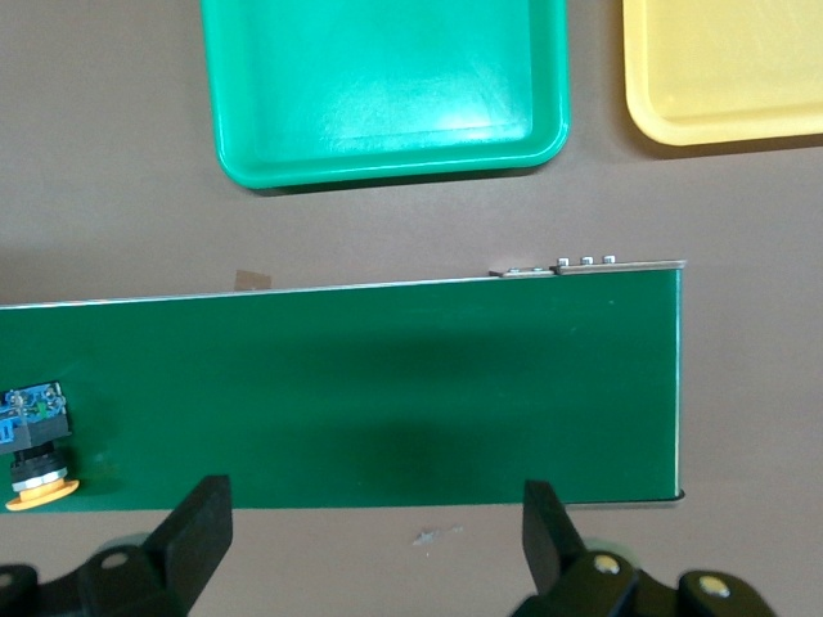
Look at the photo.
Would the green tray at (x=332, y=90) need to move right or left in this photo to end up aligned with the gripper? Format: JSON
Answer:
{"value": "right"}
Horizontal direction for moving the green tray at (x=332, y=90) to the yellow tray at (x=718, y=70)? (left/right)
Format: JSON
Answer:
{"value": "right"}
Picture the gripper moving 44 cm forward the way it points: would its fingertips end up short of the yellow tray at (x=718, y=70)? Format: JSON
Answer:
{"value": false}
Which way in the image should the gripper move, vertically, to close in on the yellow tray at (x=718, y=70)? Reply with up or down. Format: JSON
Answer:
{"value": "up"}
